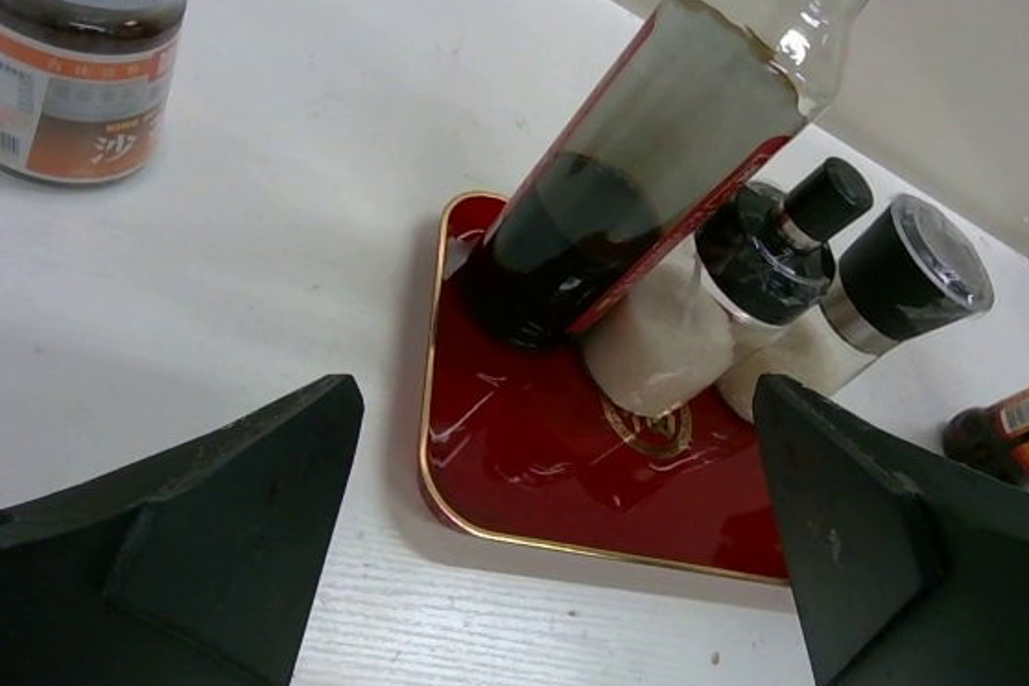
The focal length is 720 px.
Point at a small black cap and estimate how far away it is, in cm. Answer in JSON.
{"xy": [834, 194], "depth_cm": 26.0}
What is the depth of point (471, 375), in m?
0.305
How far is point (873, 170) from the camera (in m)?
0.702
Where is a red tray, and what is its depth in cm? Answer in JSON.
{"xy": [530, 461], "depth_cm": 29.8}
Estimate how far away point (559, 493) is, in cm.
29.8
